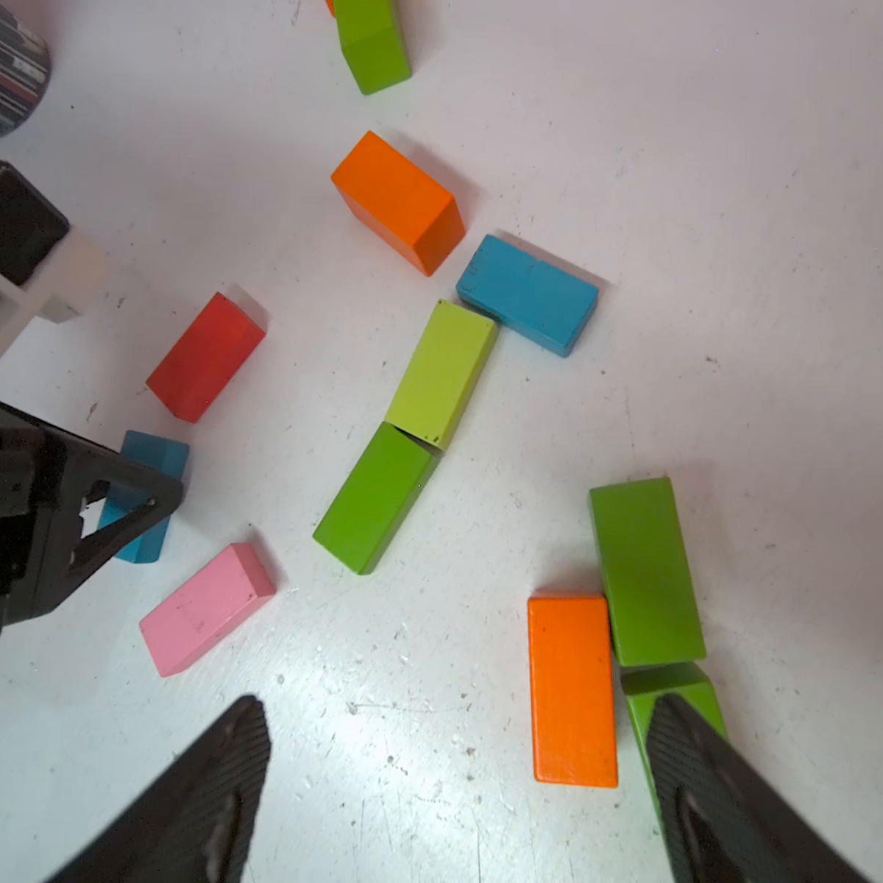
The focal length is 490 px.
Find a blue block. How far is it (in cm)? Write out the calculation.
Position in the image: (514, 286)
Endpoints: (470, 262), (584, 324)
Size in the image = sqrt((584 - 470)^2 + (324 - 262)^2) = 130 px
True size ≈ 6.0 cm
Depth = focal length * true size / size in the image = 490 * 6.0 / 130 = 22.6 cm
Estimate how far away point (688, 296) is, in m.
0.223
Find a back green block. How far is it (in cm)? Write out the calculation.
Position in the image: (647, 580)
Endpoints: (603, 581), (688, 566)
Size in the image = sqrt((688 - 603)^2 + (581 - 566)^2) = 86 px
True size ≈ 3.0 cm
Depth = focal length * true size / size in the image = 490 * 3.0 / 86 = 17.1 cm
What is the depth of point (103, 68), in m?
0.334
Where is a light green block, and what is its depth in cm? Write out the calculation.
Position in the image: (455, 344)
Endpoints: (414, 437), (470, 311)
Size in the image = sqrt((470 - 414)^2 + (437 - 311)^2) = 138 px
True size ≈ 6.0 cm
Depth = focal length * true size / size in the image = 490 * 6.0 / 138 = 21.3 cm
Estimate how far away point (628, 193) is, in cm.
23.8
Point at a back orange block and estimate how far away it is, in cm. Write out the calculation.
Position in the image: (569, 620)
Endpoints: (531, 692), (613, 688)
Size in the image = sqrt((613 - 531)^2 + (692 - 688)^2) = 82 px
True size ≈ 2.9 cm
Depth = focal length * true size / size in the image = 490 * 2.9 / 82 = 17.3 cm
